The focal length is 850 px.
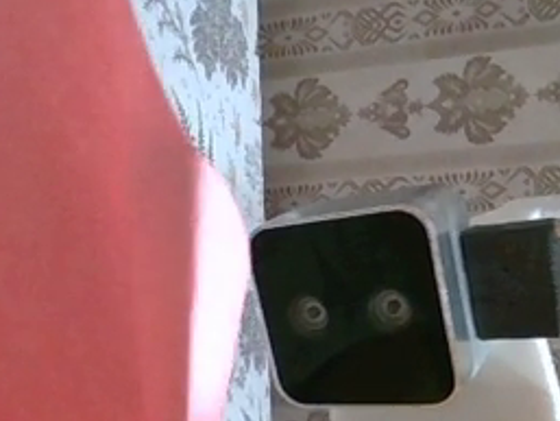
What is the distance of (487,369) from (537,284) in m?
0.023

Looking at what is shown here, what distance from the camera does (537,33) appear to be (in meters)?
0.696

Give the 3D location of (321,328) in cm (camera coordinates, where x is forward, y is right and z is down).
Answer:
(18.0, 0.8, 2.5)

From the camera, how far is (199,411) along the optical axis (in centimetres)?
9.1

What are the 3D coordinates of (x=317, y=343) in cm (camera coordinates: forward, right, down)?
(18.1, 0.8, 2.8)

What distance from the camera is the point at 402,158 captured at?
0.714 meters

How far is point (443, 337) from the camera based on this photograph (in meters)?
0.171

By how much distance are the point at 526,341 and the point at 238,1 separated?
0.503 metres

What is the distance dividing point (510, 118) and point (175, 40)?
0.300m

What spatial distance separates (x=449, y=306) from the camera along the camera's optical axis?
16.9cm

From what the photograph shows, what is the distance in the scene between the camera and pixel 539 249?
6.70 inches

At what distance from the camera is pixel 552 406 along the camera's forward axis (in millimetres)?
181

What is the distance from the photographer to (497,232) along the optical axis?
6.77 inches

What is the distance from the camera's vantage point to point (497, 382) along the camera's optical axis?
0.599 feet

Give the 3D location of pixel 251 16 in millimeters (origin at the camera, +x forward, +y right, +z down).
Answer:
(674, -24, -147)
